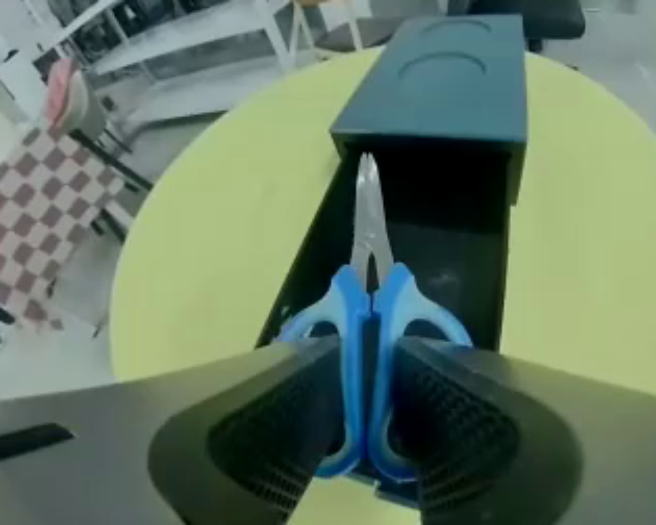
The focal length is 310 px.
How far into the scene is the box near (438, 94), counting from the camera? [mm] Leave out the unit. 200
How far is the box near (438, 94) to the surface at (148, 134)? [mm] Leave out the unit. 2650
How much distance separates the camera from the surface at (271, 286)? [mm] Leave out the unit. 269
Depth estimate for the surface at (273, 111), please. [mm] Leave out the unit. 404
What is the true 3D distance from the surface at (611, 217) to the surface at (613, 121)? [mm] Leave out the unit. 125
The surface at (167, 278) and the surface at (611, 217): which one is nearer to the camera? surface at (611, 217)
